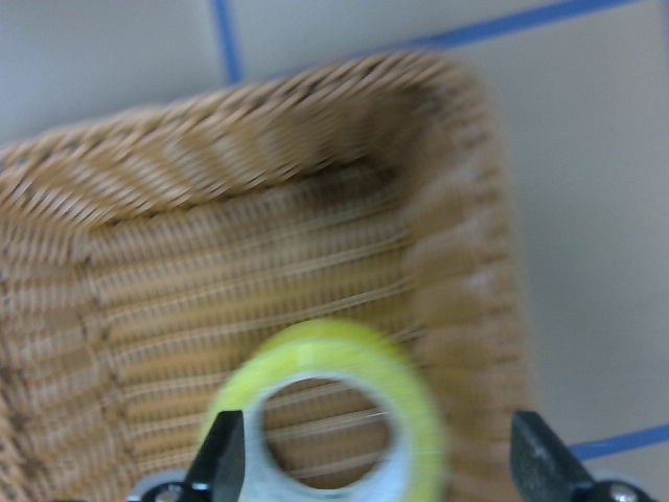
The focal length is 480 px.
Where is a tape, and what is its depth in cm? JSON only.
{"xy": [345, 350], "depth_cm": 21.3}
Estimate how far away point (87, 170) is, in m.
0.20
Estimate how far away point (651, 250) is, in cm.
26.4
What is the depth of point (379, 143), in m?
0.24
